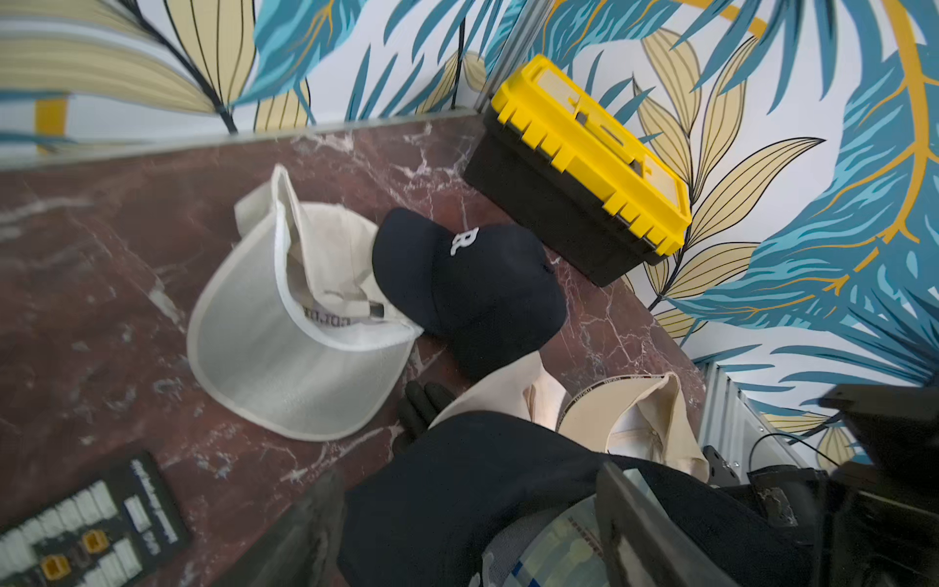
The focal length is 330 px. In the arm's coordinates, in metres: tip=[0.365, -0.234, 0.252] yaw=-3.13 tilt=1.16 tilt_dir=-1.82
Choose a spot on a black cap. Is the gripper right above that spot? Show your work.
Black cap: pixel (474, 284)
Where the gripper would land: (318, 520)
Gap right in the picture: about 0.097 m
Gap up in the picture: about 0.203 m
Picture right, in the arm's axes = (cos(yaw), sin(yaw)) = (cos(-3.13), sin(-3.13)) = (-1.000, -0.012)
Picture up, in the arm's axes = (-sin(yaw), cos(yaw)) = (0.012, -1.000)
Move = gap right * picture right + gap up * picture up = 0.097 * (-1.000, -0.012) + 0.203 * (0.012, -1.000) = (-0.095, -0.204) m
Target = tip + move = (0.365, -0.234) + (-0.095, -0.204) = (0.270, -0.438) m
Distance to move = sqrt((-0.095)^2 + (-0.204)^2) = 0.225 m
Lined up (within 0.02 m)? 0.225 >= 0.02, so no
